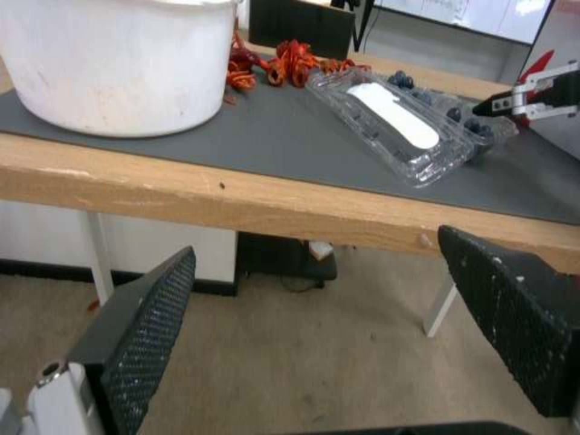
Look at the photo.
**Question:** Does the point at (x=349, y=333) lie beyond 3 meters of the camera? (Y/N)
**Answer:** N

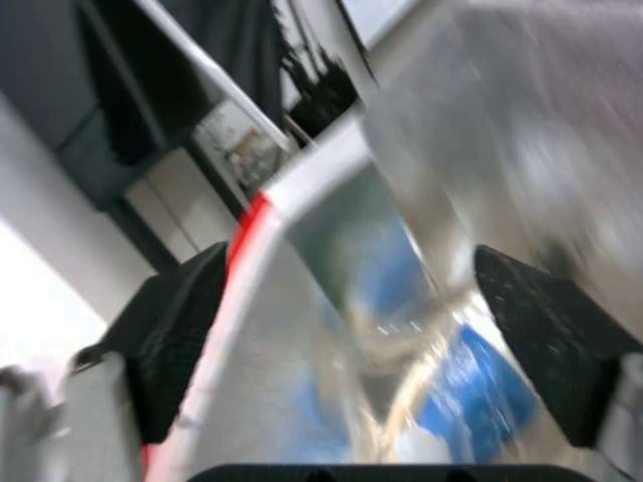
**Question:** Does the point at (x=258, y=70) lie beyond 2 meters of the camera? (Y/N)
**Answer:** N

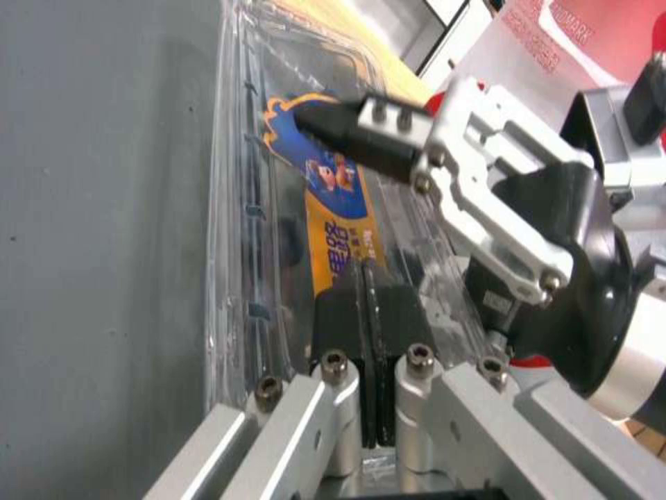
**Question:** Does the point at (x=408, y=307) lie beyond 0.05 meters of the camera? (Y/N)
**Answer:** Y

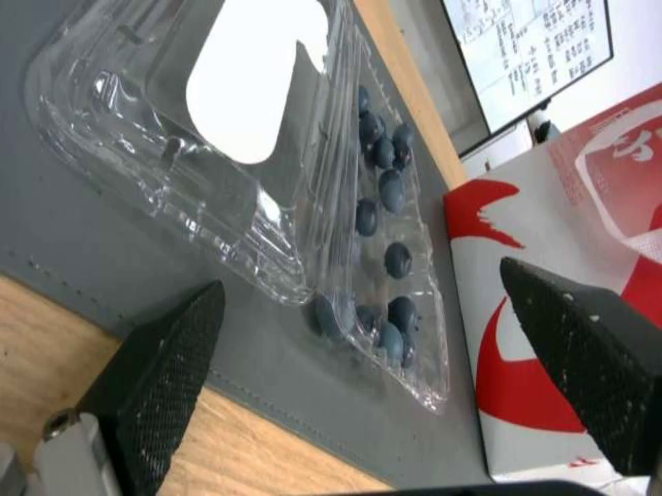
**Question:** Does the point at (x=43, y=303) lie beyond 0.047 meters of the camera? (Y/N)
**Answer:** Y

